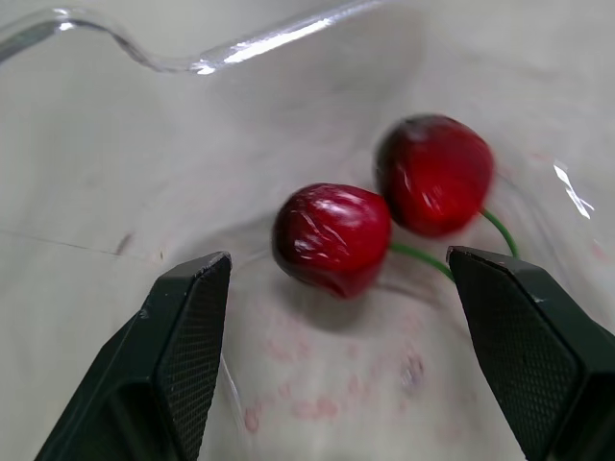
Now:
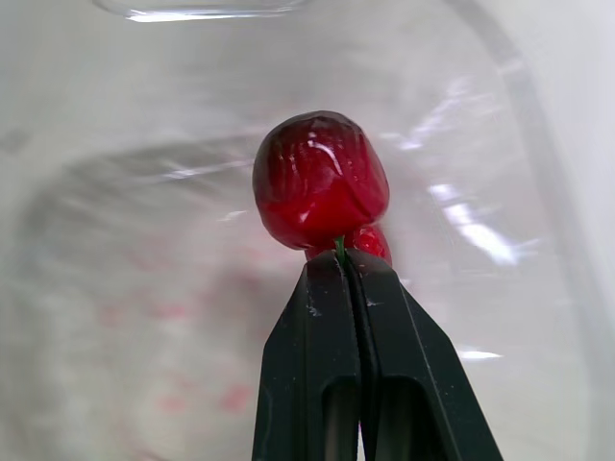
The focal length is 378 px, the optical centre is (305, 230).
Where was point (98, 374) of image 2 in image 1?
out of view
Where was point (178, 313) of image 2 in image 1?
[325, 409]
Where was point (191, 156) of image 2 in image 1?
hidden
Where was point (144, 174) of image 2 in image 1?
[256, 242]
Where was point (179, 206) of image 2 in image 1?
hidden
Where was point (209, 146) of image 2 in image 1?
hidden
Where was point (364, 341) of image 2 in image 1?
on the gripper
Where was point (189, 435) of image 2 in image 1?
out of view
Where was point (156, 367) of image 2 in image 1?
out of view
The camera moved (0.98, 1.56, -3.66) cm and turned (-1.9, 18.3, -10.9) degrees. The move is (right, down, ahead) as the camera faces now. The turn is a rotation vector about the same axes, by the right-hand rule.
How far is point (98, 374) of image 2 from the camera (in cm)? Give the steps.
Same point in image 1: out of view, so can't triangulate
Depth by eye ~ 13.7 cm
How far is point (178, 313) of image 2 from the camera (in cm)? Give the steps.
Same point in image 1: (325, 409)
Lens distortion: small
With the camera's turn undone = (325, 409) rotated by (1.9, -18.3, 10.9) degrees = (168, 391)
Parallax in y = 391 - 313 = 78 px
Pixels from centre = 391 - 230 = 161 px
Depth = (focal length * move down - pixels from centre * move ahead) / parallax = (378 * 1.56 - 161 * (-3.66)) / 78 = (589.68 - (-589.26)) / 78 = 1178.94 / 78 = 15.1 cm
